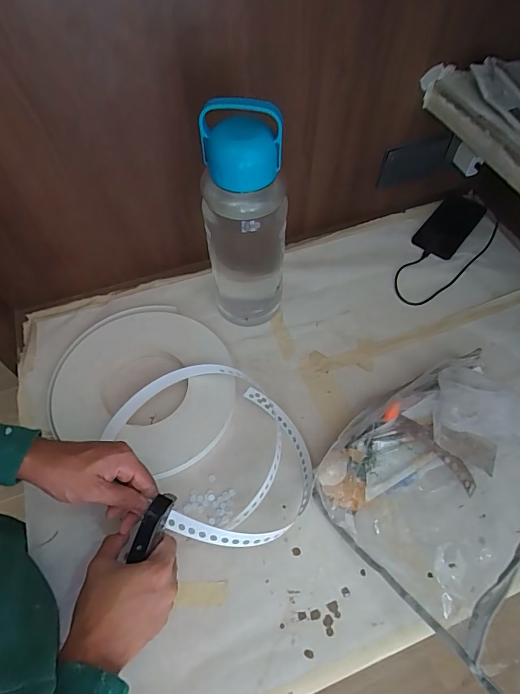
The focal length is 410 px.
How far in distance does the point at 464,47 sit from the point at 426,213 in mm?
270

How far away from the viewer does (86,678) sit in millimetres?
327

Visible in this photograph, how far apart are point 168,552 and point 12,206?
0.459 meters

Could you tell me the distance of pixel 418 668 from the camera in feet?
3.462

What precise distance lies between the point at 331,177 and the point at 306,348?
286 mm

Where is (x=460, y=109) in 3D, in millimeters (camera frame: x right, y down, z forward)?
(270, -319, 549)

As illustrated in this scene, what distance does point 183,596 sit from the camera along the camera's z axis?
0.468 meters

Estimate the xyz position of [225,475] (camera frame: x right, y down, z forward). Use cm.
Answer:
(-4.6, 16.8, 53.5)

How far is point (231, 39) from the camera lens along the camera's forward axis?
0.440m

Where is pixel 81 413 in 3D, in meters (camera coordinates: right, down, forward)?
(-0.243, 0.090, 0.556)

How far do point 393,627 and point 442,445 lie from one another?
0.697ft

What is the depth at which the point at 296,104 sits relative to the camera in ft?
1.807

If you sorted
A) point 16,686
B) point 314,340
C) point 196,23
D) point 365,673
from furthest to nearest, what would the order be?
point 365,673
point 314,340
point 196,23
point 16,686

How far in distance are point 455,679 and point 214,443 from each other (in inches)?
40.07

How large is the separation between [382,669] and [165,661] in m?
0.905

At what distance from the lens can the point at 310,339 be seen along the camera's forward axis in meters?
0.642

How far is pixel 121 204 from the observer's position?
1.850 feet

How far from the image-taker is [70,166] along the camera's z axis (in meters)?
0.507

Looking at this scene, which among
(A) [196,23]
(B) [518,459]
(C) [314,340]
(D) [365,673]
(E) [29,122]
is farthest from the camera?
(D) [365,673]

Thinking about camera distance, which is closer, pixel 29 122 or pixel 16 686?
pixel 16 686

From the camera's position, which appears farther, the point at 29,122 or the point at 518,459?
the point at 518,459

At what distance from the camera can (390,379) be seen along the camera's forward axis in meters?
0.604

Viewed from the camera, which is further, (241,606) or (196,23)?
(241,606)
